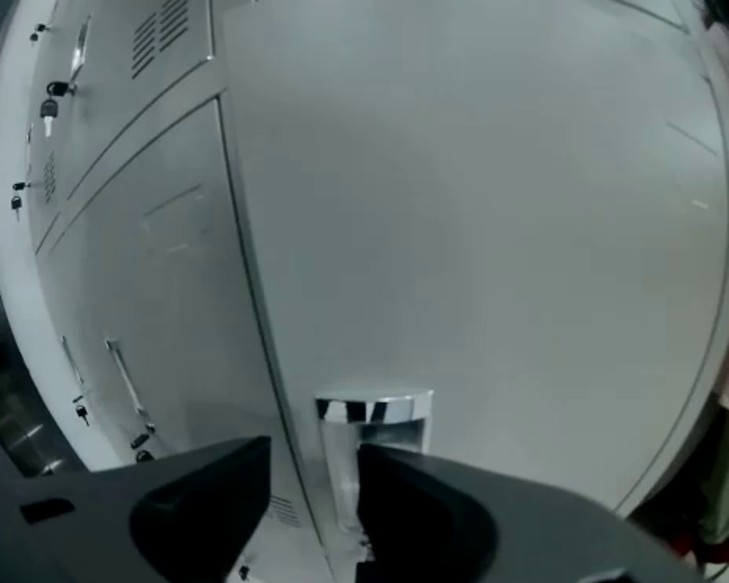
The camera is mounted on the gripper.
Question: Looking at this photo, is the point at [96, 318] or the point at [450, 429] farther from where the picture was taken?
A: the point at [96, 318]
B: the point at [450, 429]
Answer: A

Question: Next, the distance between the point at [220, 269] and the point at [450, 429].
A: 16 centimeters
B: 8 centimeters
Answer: A

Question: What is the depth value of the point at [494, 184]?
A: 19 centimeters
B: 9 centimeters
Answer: B

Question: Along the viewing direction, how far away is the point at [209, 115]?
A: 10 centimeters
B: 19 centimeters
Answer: A

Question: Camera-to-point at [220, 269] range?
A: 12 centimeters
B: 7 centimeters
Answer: A

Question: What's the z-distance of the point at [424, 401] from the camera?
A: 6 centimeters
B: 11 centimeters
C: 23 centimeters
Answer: B

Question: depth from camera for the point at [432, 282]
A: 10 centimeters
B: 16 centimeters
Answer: A

